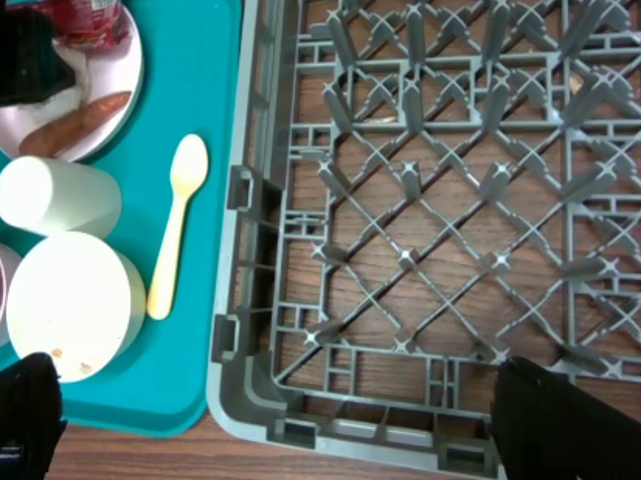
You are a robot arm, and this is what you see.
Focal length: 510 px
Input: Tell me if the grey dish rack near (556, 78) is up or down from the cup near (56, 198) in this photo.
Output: Up.
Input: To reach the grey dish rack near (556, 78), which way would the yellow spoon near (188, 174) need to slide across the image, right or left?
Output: Right.
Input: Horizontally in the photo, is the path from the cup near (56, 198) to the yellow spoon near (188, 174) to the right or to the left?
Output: Right.
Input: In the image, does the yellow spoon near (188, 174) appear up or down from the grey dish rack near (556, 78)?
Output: Down.
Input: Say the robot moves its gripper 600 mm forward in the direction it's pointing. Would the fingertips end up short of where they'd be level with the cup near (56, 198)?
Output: No.
